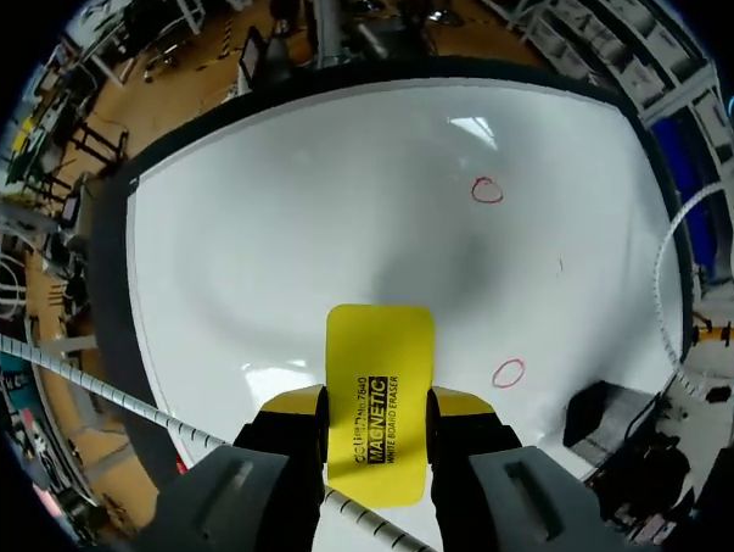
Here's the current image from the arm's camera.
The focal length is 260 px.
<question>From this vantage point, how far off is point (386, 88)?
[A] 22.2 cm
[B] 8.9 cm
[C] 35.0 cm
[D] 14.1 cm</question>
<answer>A</answer>
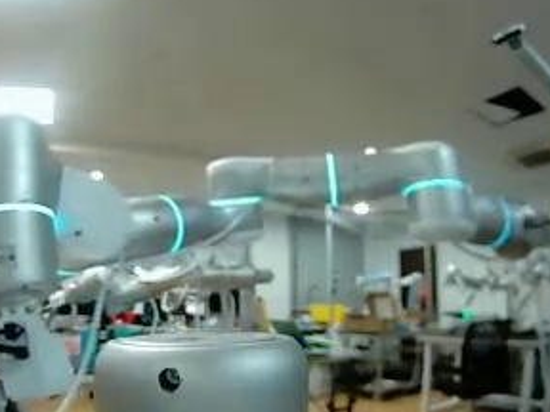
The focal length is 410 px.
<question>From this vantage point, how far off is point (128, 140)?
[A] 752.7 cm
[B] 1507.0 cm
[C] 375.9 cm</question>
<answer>C</answer>
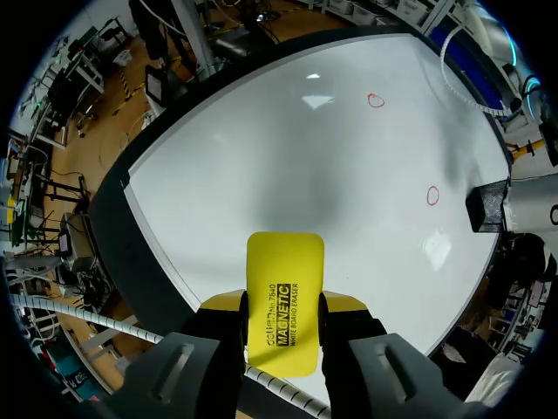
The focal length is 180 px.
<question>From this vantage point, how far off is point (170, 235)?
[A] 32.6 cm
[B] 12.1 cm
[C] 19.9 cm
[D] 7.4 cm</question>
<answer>C</answer>
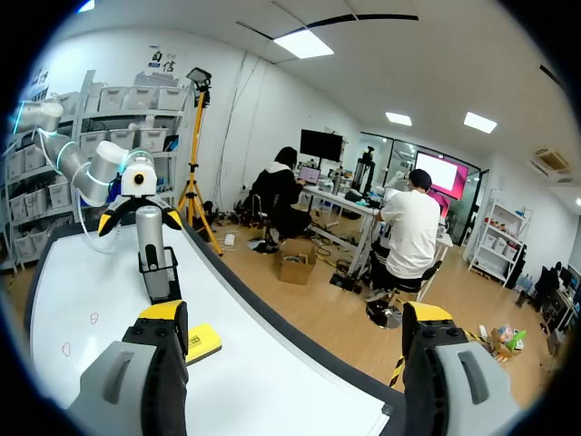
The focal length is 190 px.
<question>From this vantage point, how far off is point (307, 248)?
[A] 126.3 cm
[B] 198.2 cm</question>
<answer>B</answer>
